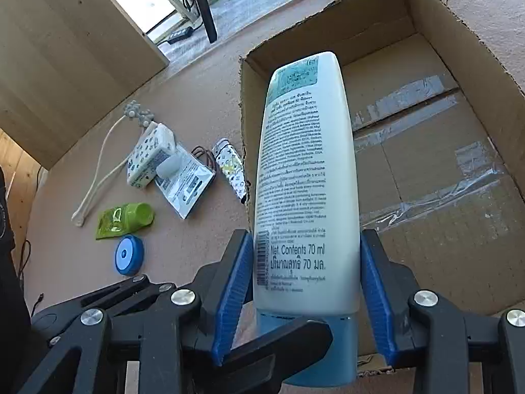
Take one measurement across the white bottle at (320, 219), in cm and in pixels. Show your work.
Actual size ≈ 4.1 cm
Endpoints: (254, 219), (358, 219)
Size in the image = 358 - 254 = 104 px
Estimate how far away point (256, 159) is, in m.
0.222
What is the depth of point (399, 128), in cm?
23.5
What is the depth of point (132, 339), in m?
0.063
